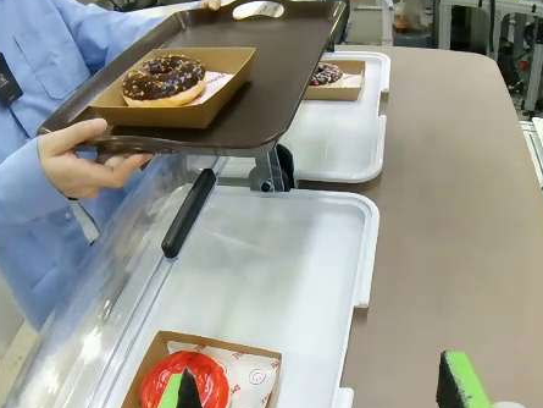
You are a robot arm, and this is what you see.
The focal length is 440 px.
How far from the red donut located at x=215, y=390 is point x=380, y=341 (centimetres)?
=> Around 18.3 cm, point to point.
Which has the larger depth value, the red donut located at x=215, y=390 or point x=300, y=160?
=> Point x=300, y=160 sits farther back.
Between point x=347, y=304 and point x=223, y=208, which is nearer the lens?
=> Point x=347, y=304 is closer.
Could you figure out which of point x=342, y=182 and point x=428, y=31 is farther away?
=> Point x=428, y=31 is deeper.
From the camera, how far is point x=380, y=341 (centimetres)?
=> The depth is 45.3 cm.
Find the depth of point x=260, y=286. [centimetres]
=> Roughly 52.2 cm.
